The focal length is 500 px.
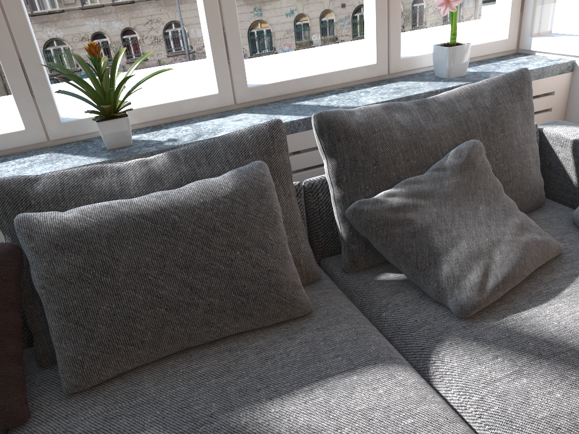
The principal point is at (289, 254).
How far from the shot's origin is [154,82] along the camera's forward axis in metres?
47.8

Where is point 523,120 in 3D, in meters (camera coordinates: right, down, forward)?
(0.79, -0.45, 1.69)

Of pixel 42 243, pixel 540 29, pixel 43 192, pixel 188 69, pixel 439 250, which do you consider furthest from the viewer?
pixel 188 69

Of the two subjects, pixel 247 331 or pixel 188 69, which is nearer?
pixel 247 331

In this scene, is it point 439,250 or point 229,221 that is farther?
point 439,250

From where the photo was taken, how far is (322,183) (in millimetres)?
1615

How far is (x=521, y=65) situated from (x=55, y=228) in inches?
76.2

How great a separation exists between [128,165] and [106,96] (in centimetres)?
39

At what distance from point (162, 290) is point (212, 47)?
104cm

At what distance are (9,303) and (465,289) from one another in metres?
1.12

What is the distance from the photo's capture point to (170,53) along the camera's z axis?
166 feet

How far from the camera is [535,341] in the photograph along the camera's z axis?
119 cm

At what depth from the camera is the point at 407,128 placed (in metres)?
1.55

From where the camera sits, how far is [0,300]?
1.16 meters

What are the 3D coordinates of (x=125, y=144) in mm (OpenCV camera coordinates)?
(-546, -365, 1663)

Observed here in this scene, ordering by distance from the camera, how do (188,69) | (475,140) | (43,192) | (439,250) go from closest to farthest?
(43,192)
(439,250)
(475,140)
(188,69)

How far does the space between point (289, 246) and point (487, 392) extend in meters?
0.65

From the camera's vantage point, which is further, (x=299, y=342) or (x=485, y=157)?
(x=485, y=157)

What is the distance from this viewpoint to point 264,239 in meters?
1.31

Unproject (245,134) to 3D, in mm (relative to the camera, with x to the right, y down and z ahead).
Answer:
(-128, -346, 1443)

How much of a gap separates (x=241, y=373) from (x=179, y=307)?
0.73 ft

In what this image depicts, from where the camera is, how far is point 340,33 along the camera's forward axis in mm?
46953

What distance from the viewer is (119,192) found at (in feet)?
4.31
